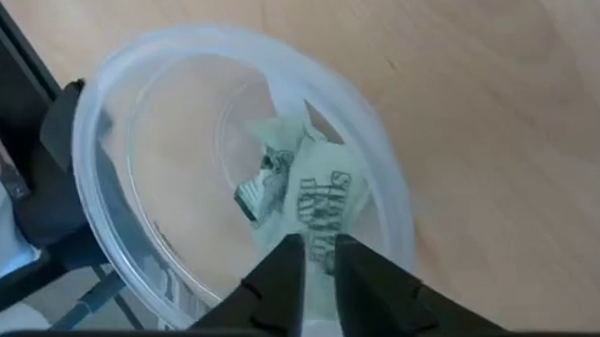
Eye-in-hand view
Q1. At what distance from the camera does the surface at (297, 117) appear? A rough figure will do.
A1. 5 inches

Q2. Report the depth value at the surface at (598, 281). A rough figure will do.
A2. 5 inches

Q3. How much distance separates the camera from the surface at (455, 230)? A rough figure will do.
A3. 5 inches

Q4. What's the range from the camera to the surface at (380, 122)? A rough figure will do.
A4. 5 inches

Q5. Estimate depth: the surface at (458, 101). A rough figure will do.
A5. 5 inches

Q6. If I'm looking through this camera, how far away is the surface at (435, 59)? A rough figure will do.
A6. 5 inches

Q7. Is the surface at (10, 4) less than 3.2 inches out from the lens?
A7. no

